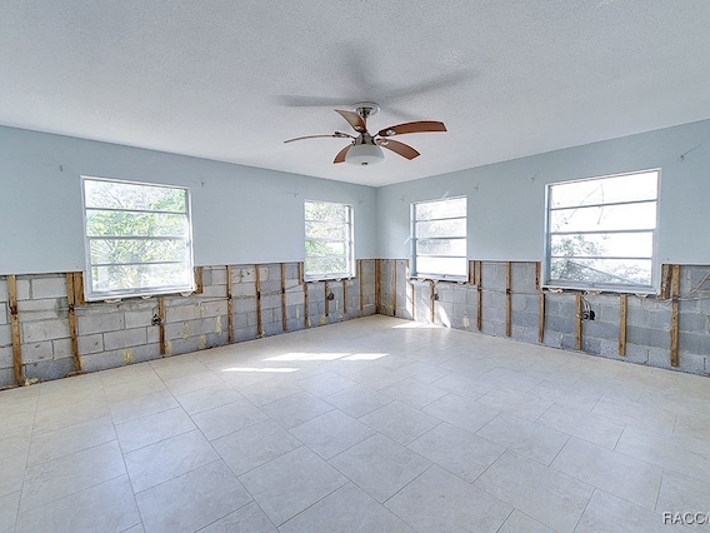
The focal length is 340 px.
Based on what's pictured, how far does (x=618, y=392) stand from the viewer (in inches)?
135

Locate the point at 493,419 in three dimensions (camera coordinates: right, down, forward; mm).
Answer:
(1194, 1326, 2904)

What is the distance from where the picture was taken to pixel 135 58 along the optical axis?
239cm

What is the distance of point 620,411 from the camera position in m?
3.03

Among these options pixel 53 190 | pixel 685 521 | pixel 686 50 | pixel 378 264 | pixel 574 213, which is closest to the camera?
pixel 685 521

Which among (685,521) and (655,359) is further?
(655,359)

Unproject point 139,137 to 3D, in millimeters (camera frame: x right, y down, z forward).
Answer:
(-2600, -1558, 4034)

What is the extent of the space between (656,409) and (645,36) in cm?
304

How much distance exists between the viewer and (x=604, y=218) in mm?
4533

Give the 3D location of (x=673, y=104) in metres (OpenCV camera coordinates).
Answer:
(3.10, -1.58, 3.28)

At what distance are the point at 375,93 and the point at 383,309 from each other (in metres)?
5.24

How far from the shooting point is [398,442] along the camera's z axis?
2585 millimetres

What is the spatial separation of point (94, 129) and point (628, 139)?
20.8ft

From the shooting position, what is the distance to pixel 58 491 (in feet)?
6.90

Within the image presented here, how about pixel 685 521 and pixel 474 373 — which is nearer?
pixel 685 521

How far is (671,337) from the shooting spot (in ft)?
13.1

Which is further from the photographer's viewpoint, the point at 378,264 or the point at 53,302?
the point at 378,264

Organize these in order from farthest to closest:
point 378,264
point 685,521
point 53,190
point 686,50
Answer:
point 378,264
point 53,190
point 686,50
point 685,521

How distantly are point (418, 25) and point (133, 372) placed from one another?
15.5ft

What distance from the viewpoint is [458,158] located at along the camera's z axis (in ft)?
16.9

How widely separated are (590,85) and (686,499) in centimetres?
304

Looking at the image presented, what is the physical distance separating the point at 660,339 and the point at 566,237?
1.66 m

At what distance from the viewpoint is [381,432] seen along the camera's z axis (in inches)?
107
